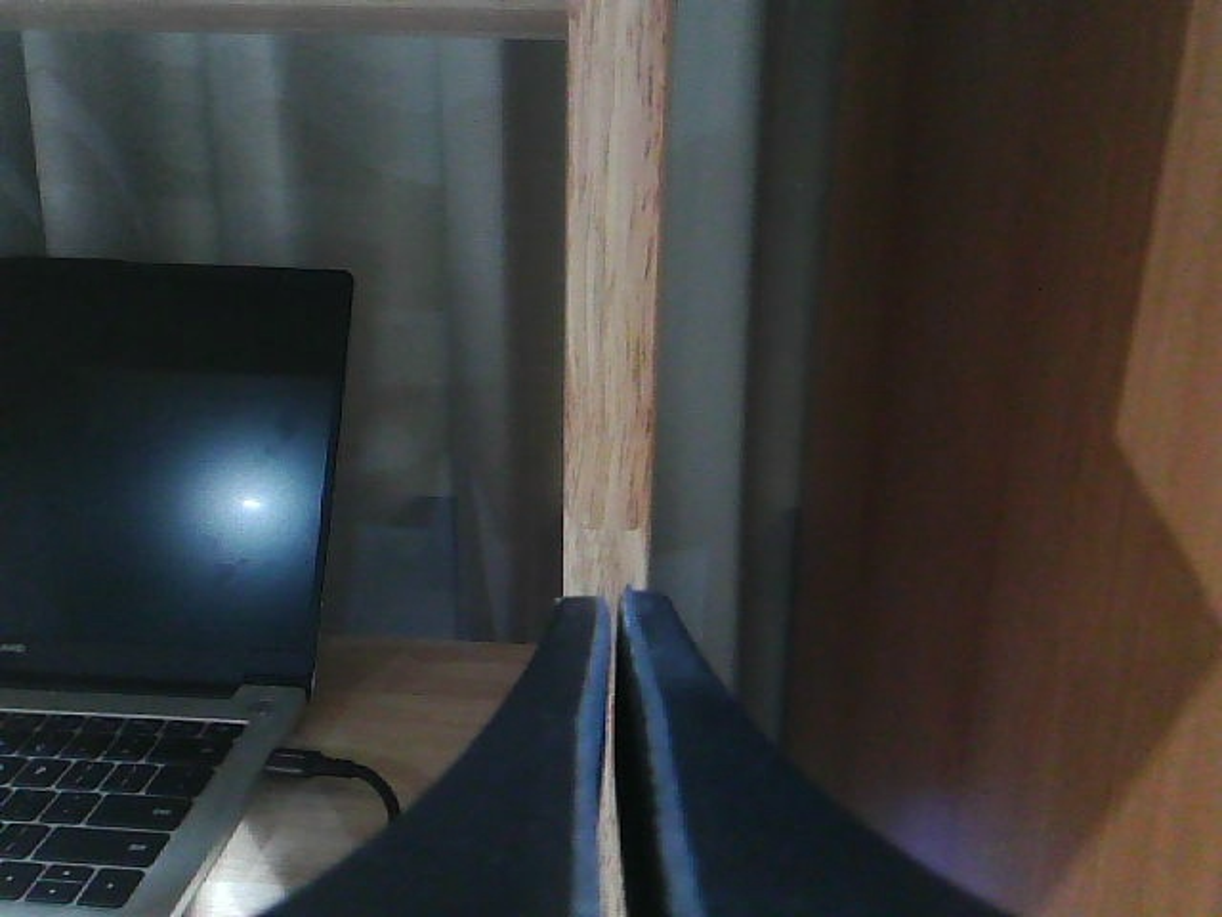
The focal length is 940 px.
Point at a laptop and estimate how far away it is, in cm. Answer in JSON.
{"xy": [155, 497], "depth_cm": 49.0}
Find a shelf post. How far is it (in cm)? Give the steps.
Position in the image: (611, 287)
Endpoints: (567, 298), (656, 302)
Apparent span = √((656 − 567)² + (302 − 298)²) = 89 px
Physical span ≈ 2.0 cm
Depth = focal length × physical span / apparent span = 940 × 2.0 / 89 = 21.1 cm
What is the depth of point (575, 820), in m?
0.070
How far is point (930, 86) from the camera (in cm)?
48.2
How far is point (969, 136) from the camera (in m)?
0.433
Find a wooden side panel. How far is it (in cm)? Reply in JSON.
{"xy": [993, 423], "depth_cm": 40.0}
